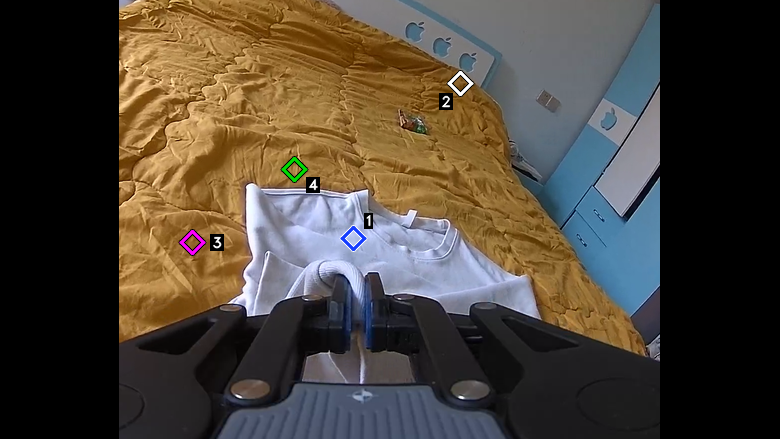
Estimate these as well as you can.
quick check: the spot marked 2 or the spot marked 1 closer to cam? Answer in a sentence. Of the spot marked 2 and the spot marked 1, the camera is closer to the spot marked 1.
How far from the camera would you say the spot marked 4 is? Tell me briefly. The spot marked 4 is at a depth of 0.573 meters.
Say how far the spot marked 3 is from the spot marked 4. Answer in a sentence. Measured point to point, the spot marked 3 and the spot marked 4 are 0.250 meters apart.
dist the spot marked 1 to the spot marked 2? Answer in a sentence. Taking depth into account, the spot marked 1 and the spot marked 2 are 1.489 meters apart.
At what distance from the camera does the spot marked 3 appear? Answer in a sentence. The picture puts the spot marked 3 at a depth of 0.352 meters.
